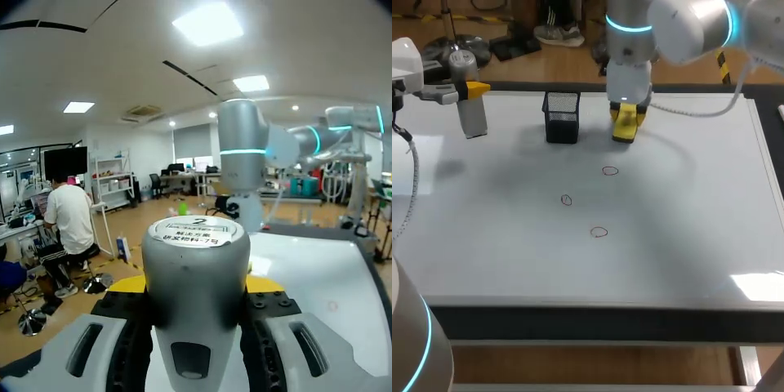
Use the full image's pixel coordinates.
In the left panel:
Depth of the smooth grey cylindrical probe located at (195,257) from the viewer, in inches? Around 2.4in.
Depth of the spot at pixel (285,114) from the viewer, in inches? Around 162.4in.
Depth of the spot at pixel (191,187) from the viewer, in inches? Around 222.3in.
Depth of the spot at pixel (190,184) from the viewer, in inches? Around 222.1in.
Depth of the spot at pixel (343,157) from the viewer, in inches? Around 51.2in.
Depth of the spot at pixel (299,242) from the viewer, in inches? Around 22.5in.
